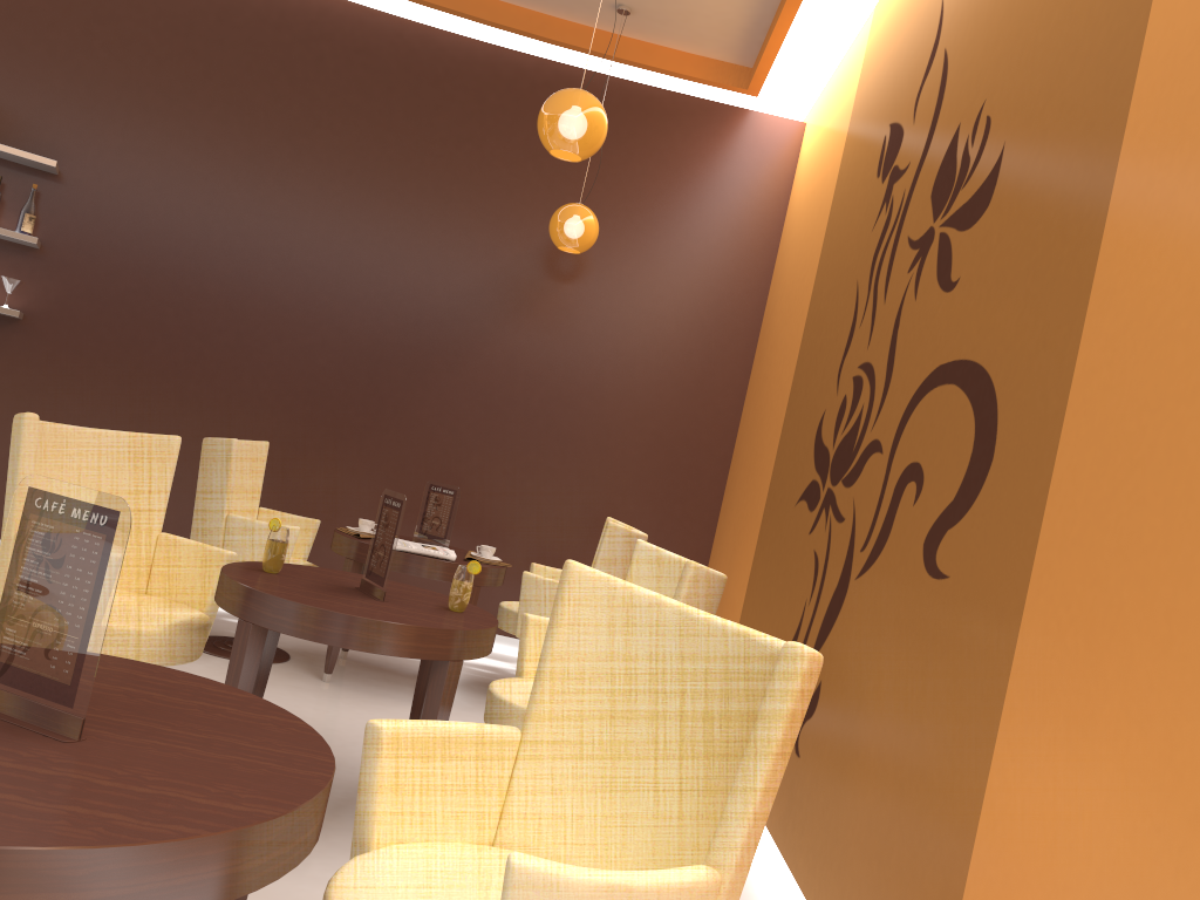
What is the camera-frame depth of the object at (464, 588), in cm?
335.7
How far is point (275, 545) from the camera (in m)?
3.250
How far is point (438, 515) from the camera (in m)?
5.222
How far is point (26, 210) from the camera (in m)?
5.851
